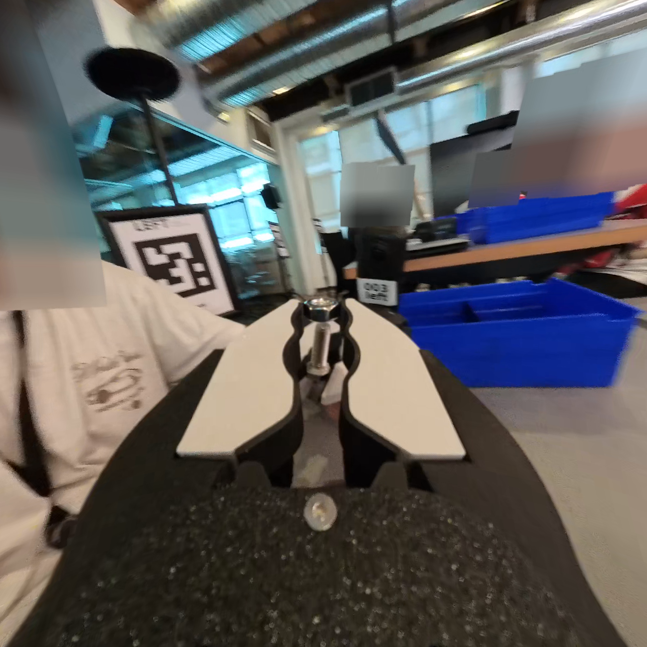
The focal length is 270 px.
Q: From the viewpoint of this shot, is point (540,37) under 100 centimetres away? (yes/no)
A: No
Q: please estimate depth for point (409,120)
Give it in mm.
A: About 4247 millimetres.
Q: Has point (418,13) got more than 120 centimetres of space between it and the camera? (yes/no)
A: Yes
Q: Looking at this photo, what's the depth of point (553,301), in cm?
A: I'd estimate 47.4 centimetres.
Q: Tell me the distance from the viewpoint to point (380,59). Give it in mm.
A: About 3485 millimetres.
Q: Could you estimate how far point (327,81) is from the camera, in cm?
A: Approximately 368.5 centimetres.
